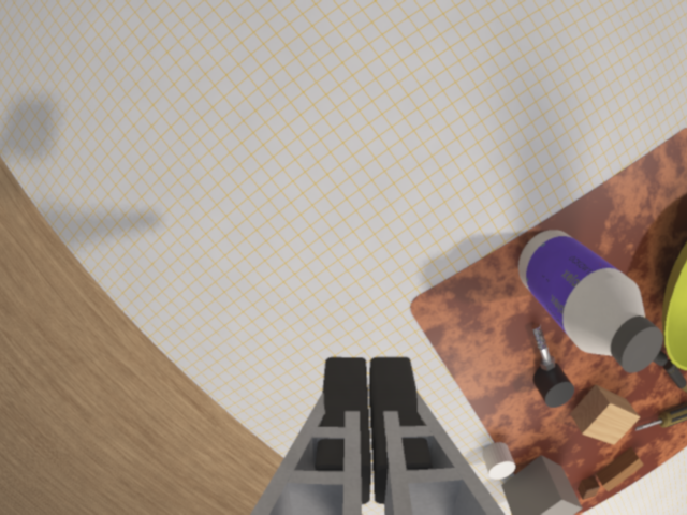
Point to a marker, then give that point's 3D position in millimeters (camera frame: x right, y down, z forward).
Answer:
[675,376], at (367, 132, 333)

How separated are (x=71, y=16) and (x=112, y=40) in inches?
1.89

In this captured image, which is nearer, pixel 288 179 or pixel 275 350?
pixel 288 179

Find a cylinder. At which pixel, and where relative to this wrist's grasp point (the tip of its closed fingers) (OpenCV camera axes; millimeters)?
(553, 386), offset (174, 79, 201)

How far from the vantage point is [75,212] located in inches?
11.11

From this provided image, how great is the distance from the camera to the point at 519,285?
305 millimetres

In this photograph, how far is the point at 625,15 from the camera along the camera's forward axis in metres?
0.222

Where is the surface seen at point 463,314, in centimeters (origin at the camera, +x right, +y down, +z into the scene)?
(9.5, 4.6, 31.4)

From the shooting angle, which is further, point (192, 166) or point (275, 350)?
point (275, 350)

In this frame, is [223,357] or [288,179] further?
[223,357]

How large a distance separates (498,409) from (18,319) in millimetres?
1468

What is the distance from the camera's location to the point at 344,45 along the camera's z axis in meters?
0.242

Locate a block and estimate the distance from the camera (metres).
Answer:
(604, 415), 0.323 metres

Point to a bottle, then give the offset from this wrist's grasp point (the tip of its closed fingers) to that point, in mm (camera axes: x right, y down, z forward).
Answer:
(589,299), offset (136, -7, 99)

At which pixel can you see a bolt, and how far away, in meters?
(543, 349), 0.316 meters

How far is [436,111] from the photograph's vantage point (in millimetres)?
258

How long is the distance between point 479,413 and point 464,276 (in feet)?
0.490

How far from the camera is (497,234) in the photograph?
290mm

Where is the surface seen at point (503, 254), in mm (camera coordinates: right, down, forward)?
(122, -2, 295)

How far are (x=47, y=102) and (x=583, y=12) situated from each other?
0.415 m

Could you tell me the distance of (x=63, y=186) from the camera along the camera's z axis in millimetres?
274

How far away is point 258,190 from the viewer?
278 mm

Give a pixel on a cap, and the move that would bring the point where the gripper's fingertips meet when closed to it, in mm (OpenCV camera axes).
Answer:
(498, 460), offset (146, 170, 243)
